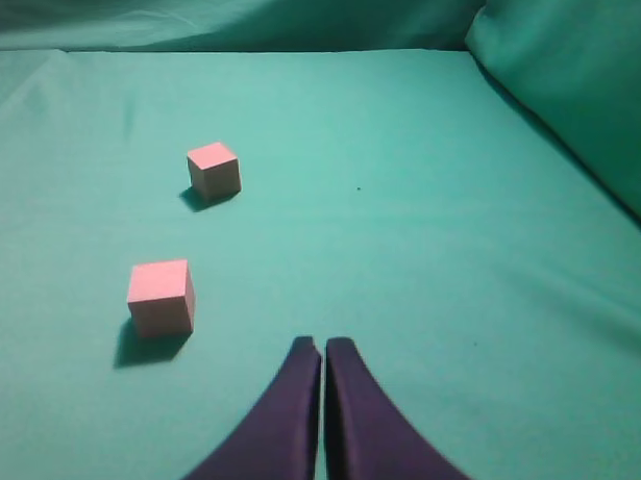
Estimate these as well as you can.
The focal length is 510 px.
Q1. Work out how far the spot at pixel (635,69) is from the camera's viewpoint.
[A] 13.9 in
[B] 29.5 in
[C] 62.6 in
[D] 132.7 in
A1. A

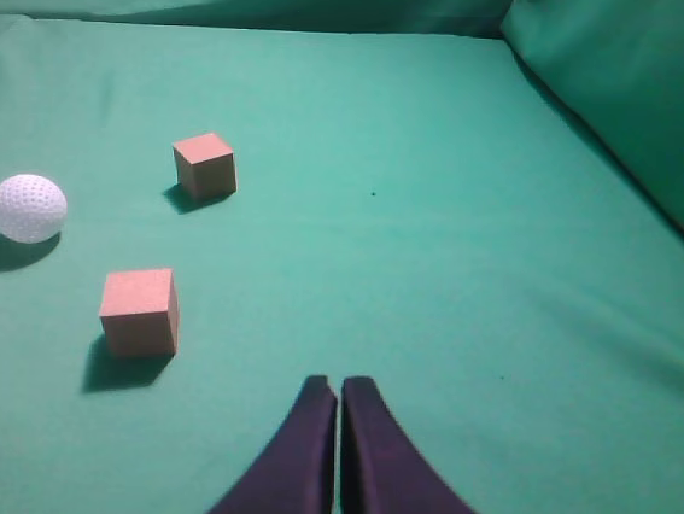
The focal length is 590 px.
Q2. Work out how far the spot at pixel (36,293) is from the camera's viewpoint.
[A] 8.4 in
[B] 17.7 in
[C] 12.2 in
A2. C

